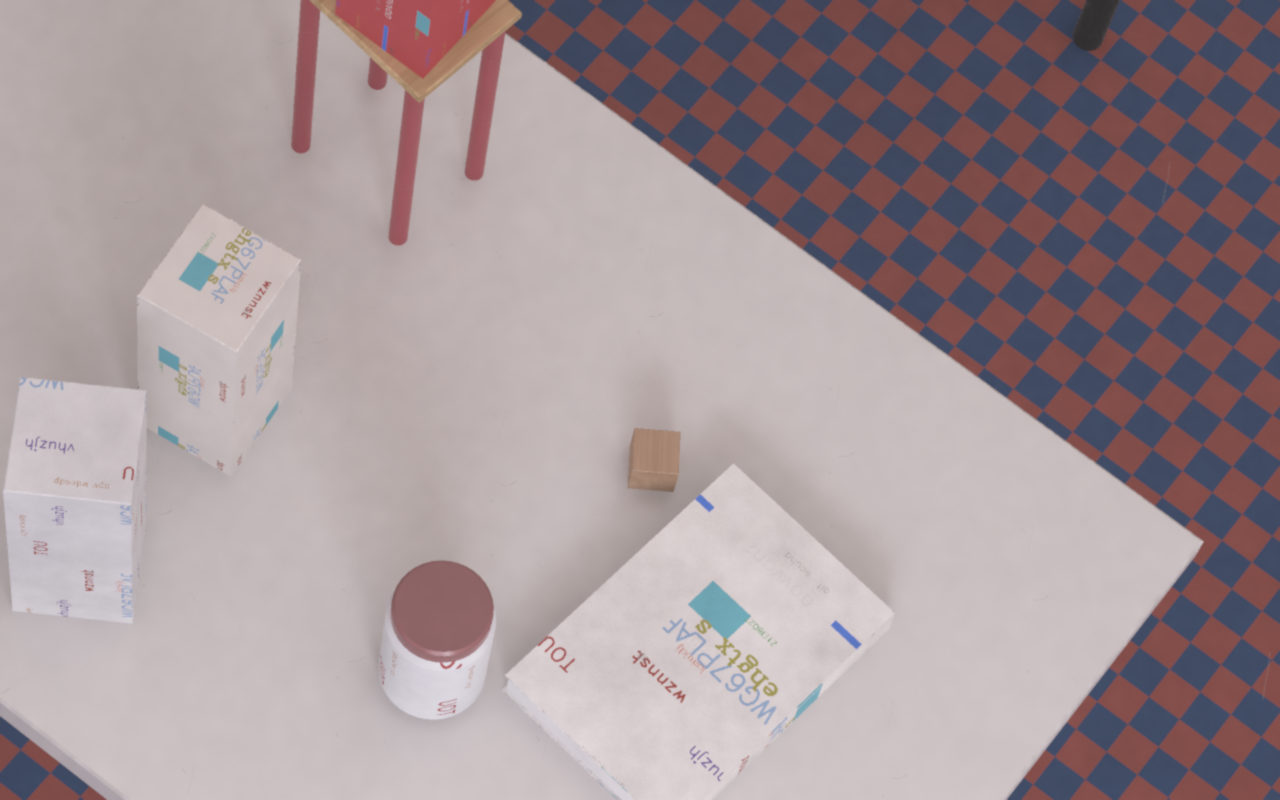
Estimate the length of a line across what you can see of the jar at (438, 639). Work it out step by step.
Real size ≈ 6.5 cm
Edge pixels: (383, 629), (490, 650)
Size in pixels = √((490 - 383)² + (650 - 629)²) = 109 px
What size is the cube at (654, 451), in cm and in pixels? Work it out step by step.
Real size ≈ 3.8 cm
Edge pixels: (651, 489), (656, 430)
Size in pixels = √((656 - 651)² + (489 - 430)²) = 59 px
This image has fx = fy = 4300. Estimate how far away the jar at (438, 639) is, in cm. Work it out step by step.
Depth = focal length × real size / size in pixels = 4300 × 6.5 / 109 = 256.4 cm
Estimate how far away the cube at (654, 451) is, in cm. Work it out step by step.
Depth = focal length × real size / size in pixels = 4300 × 3.8 / 59 = 276.9 cm
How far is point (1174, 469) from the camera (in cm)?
370.4
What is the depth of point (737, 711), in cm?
265.3
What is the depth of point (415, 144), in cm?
266.2
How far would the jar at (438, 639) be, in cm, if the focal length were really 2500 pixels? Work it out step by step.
Depth = focal length × real size / size in pixels = 2500 × 6.5 / 109 = 149.1 cm
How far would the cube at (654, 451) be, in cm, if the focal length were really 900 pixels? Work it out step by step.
Depth = focal length × real size / size in pixels = 900 × 3.8 / 59 = 58.0 cm
